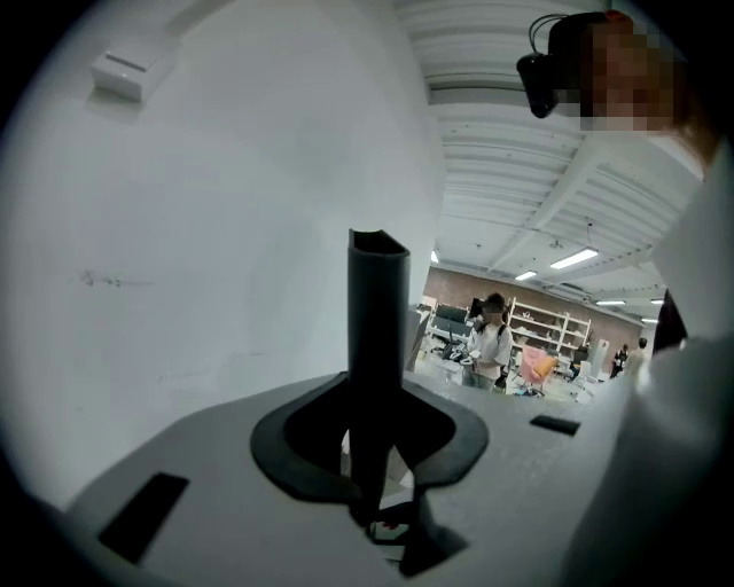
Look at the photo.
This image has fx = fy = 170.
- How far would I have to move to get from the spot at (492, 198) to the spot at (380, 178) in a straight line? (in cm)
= 238.0
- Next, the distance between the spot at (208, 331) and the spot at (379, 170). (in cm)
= 67.2
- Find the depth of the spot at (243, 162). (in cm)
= 20.5
